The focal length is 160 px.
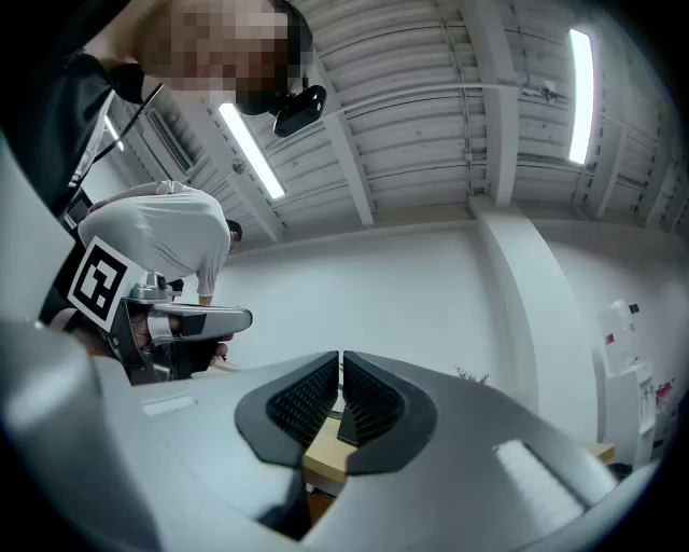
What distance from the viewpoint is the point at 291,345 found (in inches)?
63.67

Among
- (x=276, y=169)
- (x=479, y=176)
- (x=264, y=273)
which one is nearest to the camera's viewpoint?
(x=479, y=176)

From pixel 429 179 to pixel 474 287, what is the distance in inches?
52.19

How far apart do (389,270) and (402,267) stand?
0.452 ft

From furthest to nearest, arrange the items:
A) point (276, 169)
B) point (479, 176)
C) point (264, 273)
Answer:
1. point (264, 273)
2. point (276, 169)
3. point (479, 176)

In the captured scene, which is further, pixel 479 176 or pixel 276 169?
pixel 276 169

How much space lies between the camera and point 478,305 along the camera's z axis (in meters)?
1.108

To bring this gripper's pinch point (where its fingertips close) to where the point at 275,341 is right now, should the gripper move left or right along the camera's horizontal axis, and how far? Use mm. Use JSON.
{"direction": "left", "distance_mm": 805}

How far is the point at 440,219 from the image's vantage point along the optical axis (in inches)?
66.86

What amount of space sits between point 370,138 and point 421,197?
0.946 meters

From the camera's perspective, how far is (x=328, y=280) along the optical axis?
1935 millimetres

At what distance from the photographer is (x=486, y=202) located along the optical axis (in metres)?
1.409

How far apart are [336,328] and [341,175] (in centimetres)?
182.2

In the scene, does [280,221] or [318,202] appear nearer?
[318,202]

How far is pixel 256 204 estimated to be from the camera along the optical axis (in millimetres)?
2279

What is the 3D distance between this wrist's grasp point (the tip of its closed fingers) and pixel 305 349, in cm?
164.9

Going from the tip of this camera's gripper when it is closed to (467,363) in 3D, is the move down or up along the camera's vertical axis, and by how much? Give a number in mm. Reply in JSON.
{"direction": "down", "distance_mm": 591}

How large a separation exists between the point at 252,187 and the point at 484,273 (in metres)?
3.209

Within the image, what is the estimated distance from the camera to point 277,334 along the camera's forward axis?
176.5cm

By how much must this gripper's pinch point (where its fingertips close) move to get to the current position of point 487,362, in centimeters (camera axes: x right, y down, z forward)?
(101.8, 57.7, 74.5)

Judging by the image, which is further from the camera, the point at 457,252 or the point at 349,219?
the point at 349,219

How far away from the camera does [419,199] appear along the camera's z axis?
6.194ft

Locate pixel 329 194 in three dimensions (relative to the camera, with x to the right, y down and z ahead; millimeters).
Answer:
(-212, -1119, 2142)

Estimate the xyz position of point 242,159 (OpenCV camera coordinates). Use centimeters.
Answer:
(-151.9, -171.2, 187.9)

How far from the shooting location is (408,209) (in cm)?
199.5

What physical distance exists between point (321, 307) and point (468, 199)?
7.320ft

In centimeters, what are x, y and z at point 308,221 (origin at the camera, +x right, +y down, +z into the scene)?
(-61.2, -88.2, 260.9)
